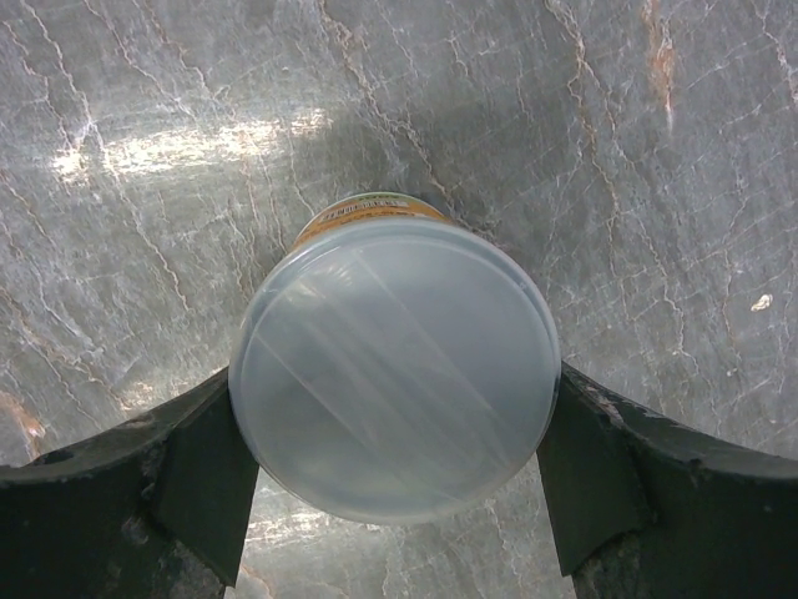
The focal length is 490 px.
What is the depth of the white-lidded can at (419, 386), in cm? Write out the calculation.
Physical size ≈ 7.3 cm
Opposite edges: (260, 286), (531, 456)
Apparent size = √((531 - 260)² + (456 - 286)²) = 320 px
Depth = focal length · physical size / apparent size = 490 · 7.3 / 320 = 11.2 cm
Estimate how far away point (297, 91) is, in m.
0.168
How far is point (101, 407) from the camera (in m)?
0.190
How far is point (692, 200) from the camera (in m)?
0.198
